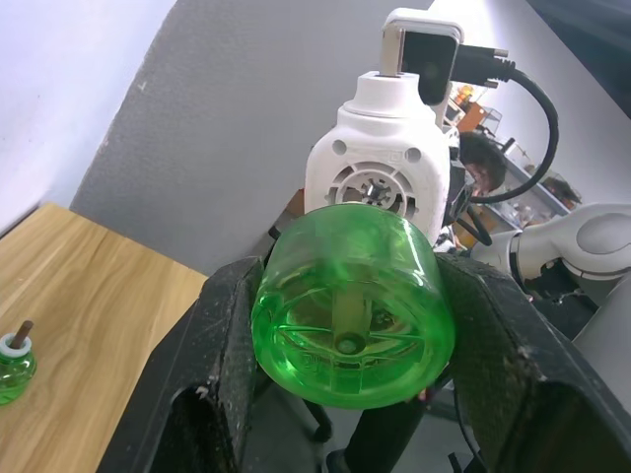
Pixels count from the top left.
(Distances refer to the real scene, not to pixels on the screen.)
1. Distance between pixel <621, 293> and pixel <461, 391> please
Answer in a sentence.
That's roughly 266 mm.
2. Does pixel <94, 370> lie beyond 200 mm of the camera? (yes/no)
Yes.
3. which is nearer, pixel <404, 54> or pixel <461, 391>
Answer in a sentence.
The nearer one is pixel <461, 391>.
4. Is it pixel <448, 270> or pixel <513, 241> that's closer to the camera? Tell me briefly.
Looks like pixel <448, 270>.
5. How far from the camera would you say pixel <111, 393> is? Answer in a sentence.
The depth is 341 mm.
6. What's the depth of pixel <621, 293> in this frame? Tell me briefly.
272 mm.
